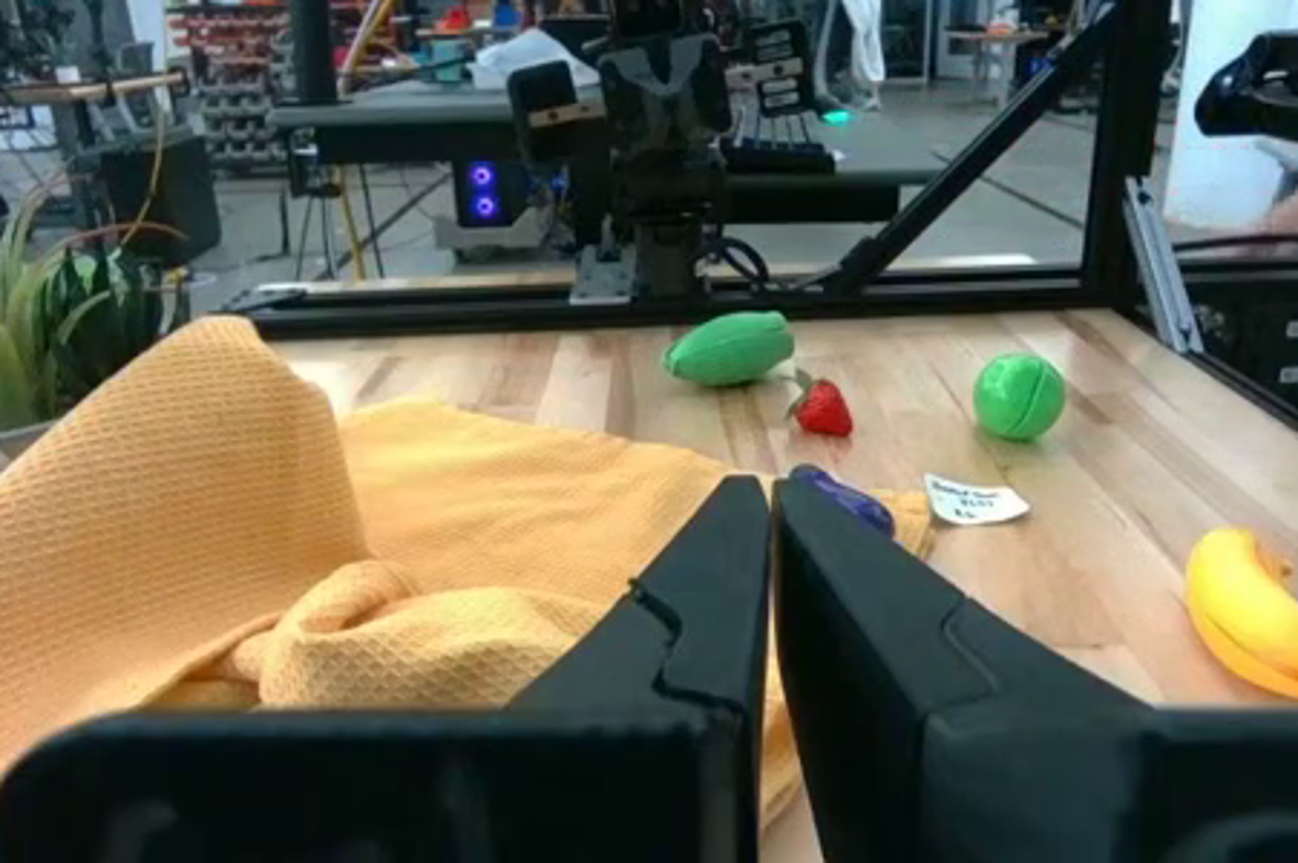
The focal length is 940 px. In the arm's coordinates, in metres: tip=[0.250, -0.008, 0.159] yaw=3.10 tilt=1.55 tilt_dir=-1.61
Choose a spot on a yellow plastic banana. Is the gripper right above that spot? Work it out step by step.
Yellow plastic banana: pixel (1259, 631)
Going straight down, the gripper lands: below the picture
Offset right in the picture ≈ 0.210 m
Offset up in the picture ≈ 0.207 m
Picture right, in the arm's axes = (cos(yaw), sin(yaw)) = (cos(3.10), sin(3.10)) = (-0.999, 0.042)
Picture up, in the arm's axes = (-sin(yaw), cos(yaw)) = (-0.042, -0.999)
Move = offset right × picture right + offset up × picture up = 0.210 × (-0.999, 0.042) + 0.207 × (-0.042, -0.999) = (-0.218, -0.198) m
Goal = tip + move = (0.250, -0.008) + (-0.218, -0.198) = (0.032, -0.206) m
Distance to move = √((-0.218)² + (-0.198)²) = 0.294 m
Lined up (within 0.02 m)? 0.294 ≥ 0.02, so no
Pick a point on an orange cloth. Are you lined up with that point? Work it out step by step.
Orange cloth: pixel (217, 556)
Going straight down, the gripper lands: below the picture
Offset right in the picture ≈ -0.171 m
Offset up in the picture ≈ 0.168 m
Picture right, in the arm's axes = (cos(yaw), sin(yaw)) = (cos(3.10), sin(3.10)) = (-0.999, 0.042)
Picture up, in the arm's axes = (-sin(yaw), cos(yaw)) = (-0.042, -0.999)
Move = offset right × picture right + offset up × picture up = -0.171 × (-0.999, 0.042) + 0.168 × (-0.042, -0.999) = (0.164, -0.175) m
Goal = tip + move = (0.250, -0.008) + (0.164, -0.175) = (0.414, -0.183) m
Distance to move = √(0.164² + (-0.175)²) = 0.240 m
Lined up (within 0.02 m)? 0.240 ≥ 0.02, so no
